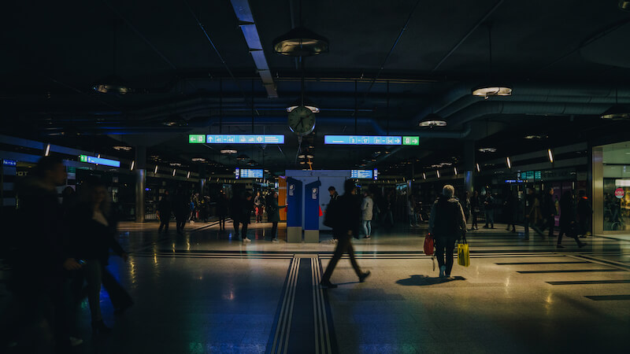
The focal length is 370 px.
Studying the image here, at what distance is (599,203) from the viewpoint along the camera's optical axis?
49.6ft

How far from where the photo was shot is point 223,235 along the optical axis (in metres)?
14.2

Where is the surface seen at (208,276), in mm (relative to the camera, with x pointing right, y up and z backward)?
(-2022, -1887, -7031)

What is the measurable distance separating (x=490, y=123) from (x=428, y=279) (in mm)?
13702

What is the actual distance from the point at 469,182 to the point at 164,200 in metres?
15.0

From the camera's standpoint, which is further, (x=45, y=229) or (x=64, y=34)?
(x=64, y=34)

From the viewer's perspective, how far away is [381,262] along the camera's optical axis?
864cm

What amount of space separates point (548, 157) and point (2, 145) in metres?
23.9

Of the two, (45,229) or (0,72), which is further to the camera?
(0,72)

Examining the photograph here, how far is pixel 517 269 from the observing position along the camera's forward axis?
7.88 m

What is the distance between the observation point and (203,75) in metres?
11.6

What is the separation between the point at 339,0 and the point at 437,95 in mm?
7372

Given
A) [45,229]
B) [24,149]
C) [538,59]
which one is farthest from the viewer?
[24,149]

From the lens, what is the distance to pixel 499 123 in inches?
711

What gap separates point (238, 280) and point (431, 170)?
1192 inches

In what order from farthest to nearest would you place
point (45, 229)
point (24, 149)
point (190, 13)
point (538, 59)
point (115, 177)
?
point (115, 177) → point (24, 149) → point (538, 59) → point (190, 13) → point (45, 229)

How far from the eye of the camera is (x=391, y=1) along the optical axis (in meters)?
7.17

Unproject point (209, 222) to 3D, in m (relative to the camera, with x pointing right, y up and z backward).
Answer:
(-6.08, -2.62, -21.45)

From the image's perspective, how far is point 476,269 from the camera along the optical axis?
785 cm

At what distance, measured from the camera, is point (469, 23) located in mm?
8078

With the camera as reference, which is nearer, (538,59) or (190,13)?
(190,13)

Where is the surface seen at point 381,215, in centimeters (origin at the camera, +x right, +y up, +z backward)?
(360, -207, -2008)

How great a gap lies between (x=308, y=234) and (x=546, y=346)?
880 centimetres
